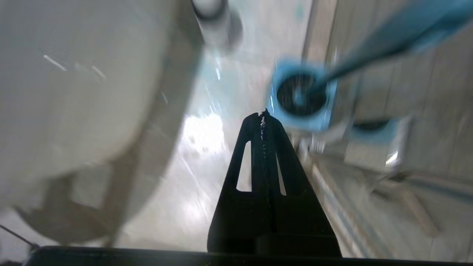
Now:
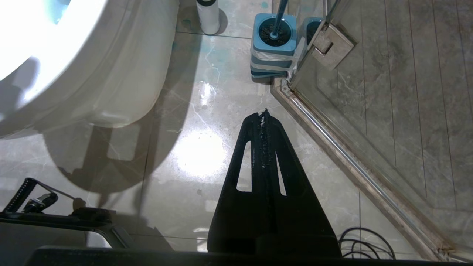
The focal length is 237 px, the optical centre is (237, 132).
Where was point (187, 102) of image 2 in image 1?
[173, 143]
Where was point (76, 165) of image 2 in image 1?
[32, 204]
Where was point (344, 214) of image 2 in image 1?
out of view
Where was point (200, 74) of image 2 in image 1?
[195, 106]
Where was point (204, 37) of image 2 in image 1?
[207, 54]
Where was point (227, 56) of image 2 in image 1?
[233, 85]
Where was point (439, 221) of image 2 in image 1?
out of view
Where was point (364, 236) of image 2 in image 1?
out of view
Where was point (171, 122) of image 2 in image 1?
[150, 167]
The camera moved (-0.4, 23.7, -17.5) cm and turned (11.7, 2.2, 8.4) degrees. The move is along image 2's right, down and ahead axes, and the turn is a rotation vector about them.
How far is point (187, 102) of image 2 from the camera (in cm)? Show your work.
In image 1: (173, 143)
Lens distortion: small
Without the rotation = (173, 143) rotated by (-11.7, -2.2, -8.4) degrees = (167, 203)
Disparity in y = 203 - 102 = 101 px
Pixels from centre = 203 - 132 = 71 px
Depth = (focal length × move down - pixels from centre × move ahead) / disparity = (237 × 23.7 - 71 × (-17.5)) / 101 = (5616.9 - (-1242.5)) / 101 = 6859.4 / 101 = 67.9 cm
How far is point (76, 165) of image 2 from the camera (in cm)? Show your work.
In image 1: (32, 204)
Lens distortion: small
Without the rotation = (32, 204) rotated by (-11.7, -2.2, -8.4) degrees = (11, 301)
Disparity in y = 301 - 165 = 136 px
Pixels from centre = 301 - 132 = 169 px
Depth = (focal length × move down - pixels from centre × move ahead) / disparity = (237 × 23.7 - 169 × (-17.5)) / 136 = (5616.9 - (-2957.5)) / 136 = 8574.4 / 136 = 63.0 cm
